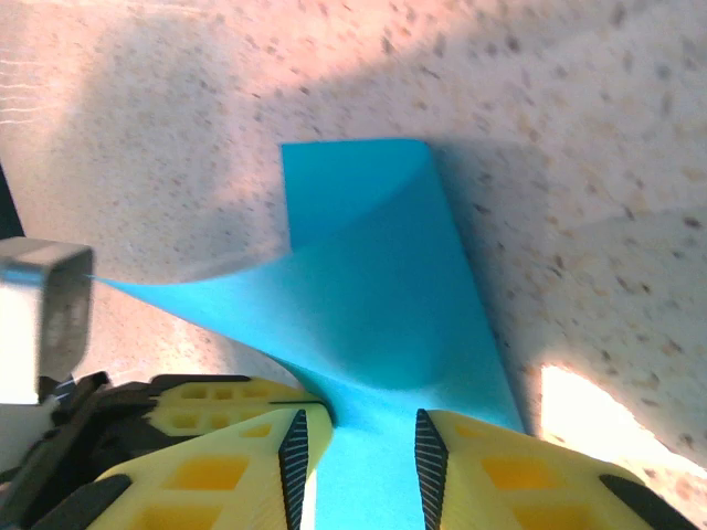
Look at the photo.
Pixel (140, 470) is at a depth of 6cm.
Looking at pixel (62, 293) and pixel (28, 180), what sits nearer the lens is pixel (62, 293).
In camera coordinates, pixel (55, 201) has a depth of 43cm.
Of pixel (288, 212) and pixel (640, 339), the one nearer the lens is pixel (640, 339).
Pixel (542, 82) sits 9cm from the camera.
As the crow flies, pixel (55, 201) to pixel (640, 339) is 50cm.
